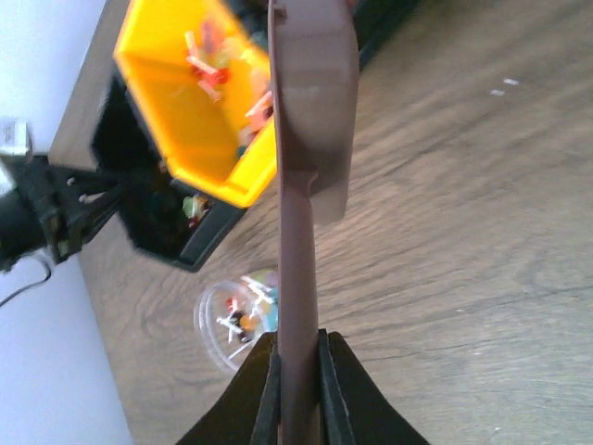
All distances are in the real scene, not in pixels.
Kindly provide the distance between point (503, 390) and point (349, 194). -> 6.3 inches
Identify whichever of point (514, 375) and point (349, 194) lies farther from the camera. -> Point (349, 194)
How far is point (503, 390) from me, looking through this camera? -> 8.6 inches
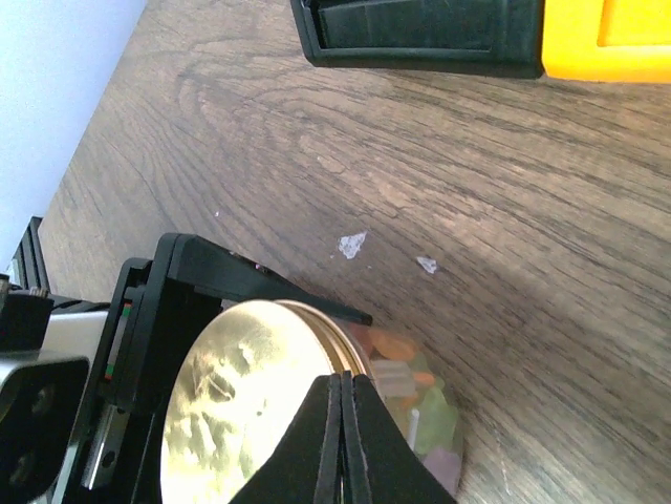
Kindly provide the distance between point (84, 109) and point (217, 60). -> 13.5 inches
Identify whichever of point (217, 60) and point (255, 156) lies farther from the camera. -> Point (217, 60)
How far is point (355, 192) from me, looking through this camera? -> 8.0 inches
